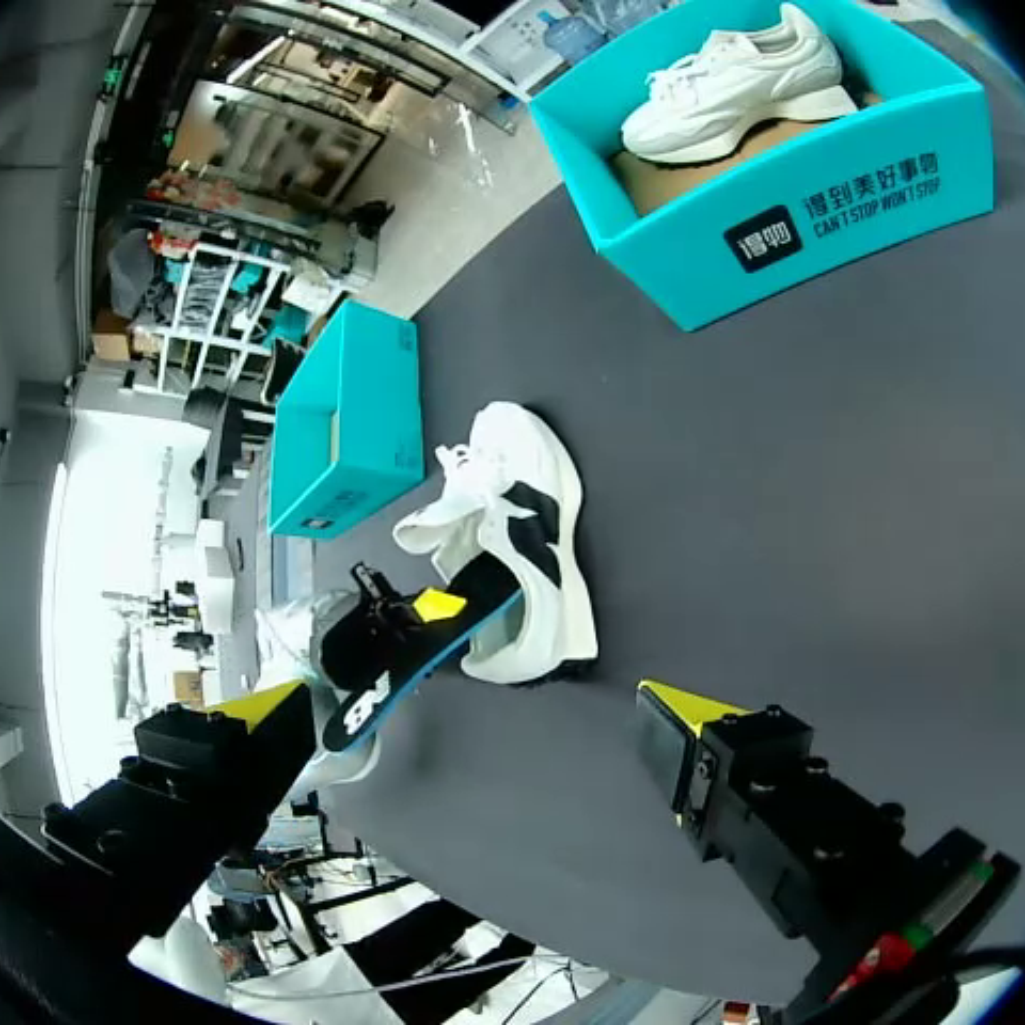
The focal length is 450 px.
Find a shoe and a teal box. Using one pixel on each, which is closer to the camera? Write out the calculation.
Shoe: pixel (511, 500), depth ≈ 41.1 cm
Teal box: pixel (349, 415), depth ≈ 58.5 cm
Depths: 41.1 < 58.5
Answer: shoe
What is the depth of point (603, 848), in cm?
35.1
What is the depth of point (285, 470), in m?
0.876
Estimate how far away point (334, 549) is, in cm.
89.5
